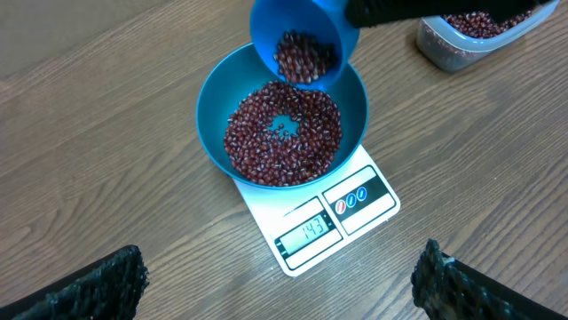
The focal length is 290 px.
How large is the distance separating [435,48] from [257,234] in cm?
32.9

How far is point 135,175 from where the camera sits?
37.2cm

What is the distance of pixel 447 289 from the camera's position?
81 mm

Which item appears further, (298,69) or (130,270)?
(298,69)

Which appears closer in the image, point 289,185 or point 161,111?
point 289,185

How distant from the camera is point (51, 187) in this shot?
14.67 inches

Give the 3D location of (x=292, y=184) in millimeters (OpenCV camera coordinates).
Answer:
(7, 24, 292)

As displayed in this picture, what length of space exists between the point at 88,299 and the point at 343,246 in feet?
0.901

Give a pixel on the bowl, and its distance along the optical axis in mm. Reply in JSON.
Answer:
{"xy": [211, 106], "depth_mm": 305}

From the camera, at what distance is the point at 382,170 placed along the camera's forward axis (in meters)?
0.355

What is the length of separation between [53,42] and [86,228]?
0.324 metres

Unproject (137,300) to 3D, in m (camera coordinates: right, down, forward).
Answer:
(-0.048, 0.045, 0.093)

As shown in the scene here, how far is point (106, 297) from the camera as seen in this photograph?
0.253 ft

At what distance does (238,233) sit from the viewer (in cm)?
33.8

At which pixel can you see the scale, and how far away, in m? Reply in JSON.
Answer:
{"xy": [357, 204], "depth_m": 0.326}

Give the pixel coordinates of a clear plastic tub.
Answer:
(469, 32)

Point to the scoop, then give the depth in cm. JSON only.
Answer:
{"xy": [302, 21], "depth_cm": 22.5}

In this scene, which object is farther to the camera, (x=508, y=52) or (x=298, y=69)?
(x=508, y=52)

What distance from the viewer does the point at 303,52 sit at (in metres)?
0.234

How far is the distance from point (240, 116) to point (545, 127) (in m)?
0.385

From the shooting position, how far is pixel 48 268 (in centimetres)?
33.5
